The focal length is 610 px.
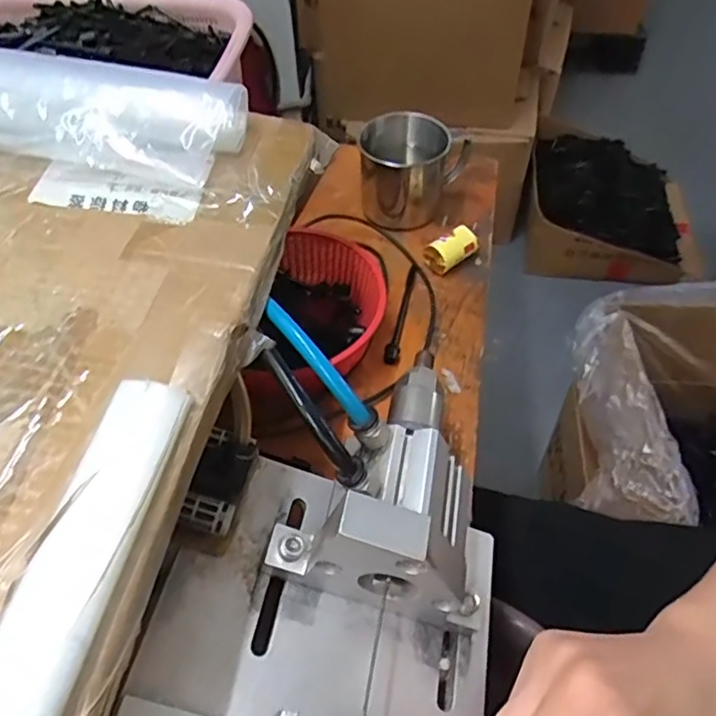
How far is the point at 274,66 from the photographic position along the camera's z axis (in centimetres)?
176.7

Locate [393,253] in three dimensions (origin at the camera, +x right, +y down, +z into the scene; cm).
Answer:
(2.9, -8.5, 49.9)

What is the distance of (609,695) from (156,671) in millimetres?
175

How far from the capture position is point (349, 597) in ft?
0.964

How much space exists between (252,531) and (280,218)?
15.6 cm

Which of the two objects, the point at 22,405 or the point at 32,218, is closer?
the point at 22,405

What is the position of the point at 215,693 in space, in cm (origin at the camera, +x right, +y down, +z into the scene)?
(-5.9, 13.9, 25.5)

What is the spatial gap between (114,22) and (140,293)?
0.362 meters

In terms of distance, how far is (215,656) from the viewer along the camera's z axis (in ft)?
0.861

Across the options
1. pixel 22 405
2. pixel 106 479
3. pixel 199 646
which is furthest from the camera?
pixel 199 646

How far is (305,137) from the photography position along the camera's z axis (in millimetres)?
358

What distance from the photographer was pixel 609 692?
21.7cm

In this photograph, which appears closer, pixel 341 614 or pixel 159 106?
pixel 341 614

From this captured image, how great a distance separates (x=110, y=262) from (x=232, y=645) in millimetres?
180

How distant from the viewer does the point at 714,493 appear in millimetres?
929

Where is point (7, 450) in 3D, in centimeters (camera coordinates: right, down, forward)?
(-12.7, 3.4, 22.3)

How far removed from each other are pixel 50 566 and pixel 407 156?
42.8cm

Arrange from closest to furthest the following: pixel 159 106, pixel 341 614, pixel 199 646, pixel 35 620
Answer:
pixel 35 620, pixel 199 646, pixel 341 614, pixel 159 106

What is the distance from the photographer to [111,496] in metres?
0.201

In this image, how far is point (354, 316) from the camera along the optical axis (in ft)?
1.475

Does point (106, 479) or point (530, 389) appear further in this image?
point (530, 389)

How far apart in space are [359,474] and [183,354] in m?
0.088

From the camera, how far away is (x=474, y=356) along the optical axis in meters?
0.431
